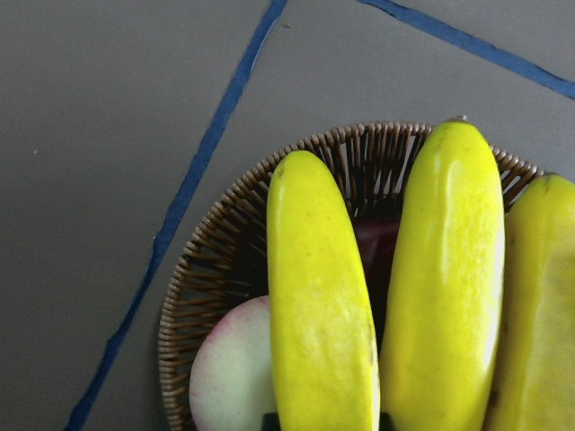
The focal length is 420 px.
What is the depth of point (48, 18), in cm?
25.9
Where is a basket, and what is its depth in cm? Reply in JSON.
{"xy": [220, 271], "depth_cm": 22.6}
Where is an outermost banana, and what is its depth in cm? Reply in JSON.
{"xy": [324, 350], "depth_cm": 13.7}
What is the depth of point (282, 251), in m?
0.152
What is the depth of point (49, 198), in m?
0.256
